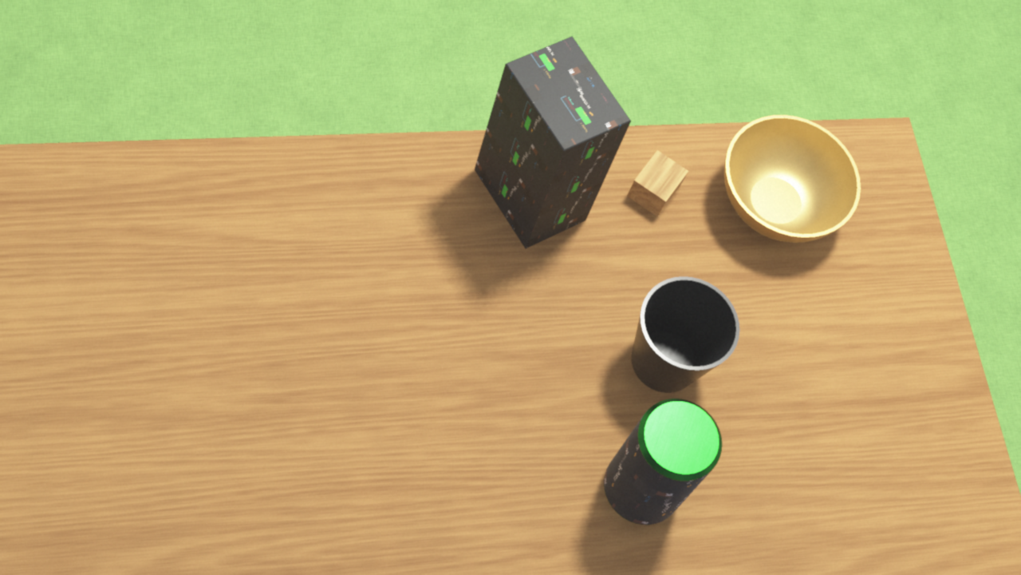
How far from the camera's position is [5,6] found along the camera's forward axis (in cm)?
222.2

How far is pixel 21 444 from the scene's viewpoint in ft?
3.744

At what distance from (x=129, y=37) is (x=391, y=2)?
1.356 ft

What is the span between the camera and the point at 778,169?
1.371m

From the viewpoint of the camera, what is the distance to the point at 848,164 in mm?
1337

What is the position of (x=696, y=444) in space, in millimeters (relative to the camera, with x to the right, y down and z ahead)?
(141, 118, 1106)

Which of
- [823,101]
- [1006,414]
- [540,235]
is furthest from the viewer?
[823,101]

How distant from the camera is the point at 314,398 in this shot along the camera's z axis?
3.935ft

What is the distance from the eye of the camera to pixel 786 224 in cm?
134.7

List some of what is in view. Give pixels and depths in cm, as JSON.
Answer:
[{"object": "bowl", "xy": [790, 179], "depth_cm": 136.9}, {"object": "cup", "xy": [683, 333], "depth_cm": 127.1}]

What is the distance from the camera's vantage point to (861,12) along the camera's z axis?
2508 millimetres

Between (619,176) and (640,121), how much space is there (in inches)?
39.58

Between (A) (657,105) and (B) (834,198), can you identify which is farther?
(A) (657,105)

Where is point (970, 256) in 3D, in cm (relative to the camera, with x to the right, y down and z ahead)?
(73.1, -4.9, 232.6)

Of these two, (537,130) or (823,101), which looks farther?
(823,101)

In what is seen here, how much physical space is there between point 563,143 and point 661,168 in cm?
19.9

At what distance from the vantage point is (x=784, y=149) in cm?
136.6

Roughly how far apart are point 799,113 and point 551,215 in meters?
1.239
